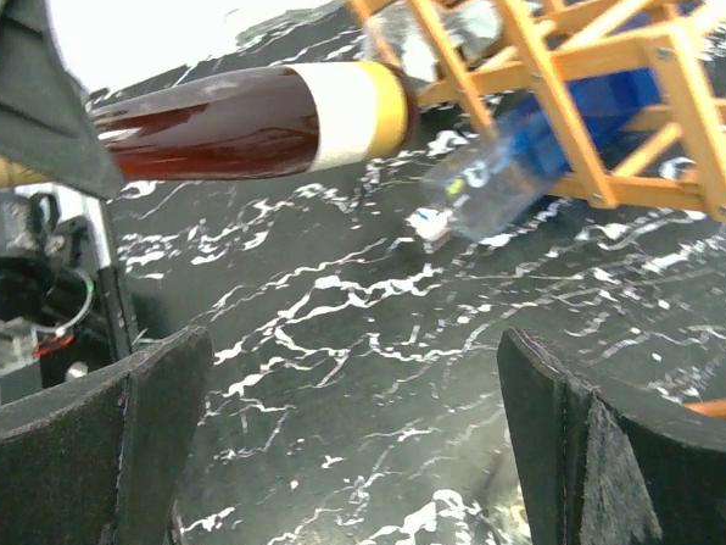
Which one is deeper in the image, the spot at pixel <375, 540> or the spot at pixel <157, 111>? Reply in plain English.
Between the spot at pixel <157, 111> and the spot at pixel <375, 540>, the object deeper in the scene is the spot at pixel <375, 540>.
Estimate the camera's range to the wine rack at <692, 124>. Reply in plain English.
Along the camera's viewing axis, the wine rack at <692, 124> is 0.290 m out.
The spot at pixel <564, 257> vs the spot at pixel <603, 187>: is the first one farther from the camera?
yes
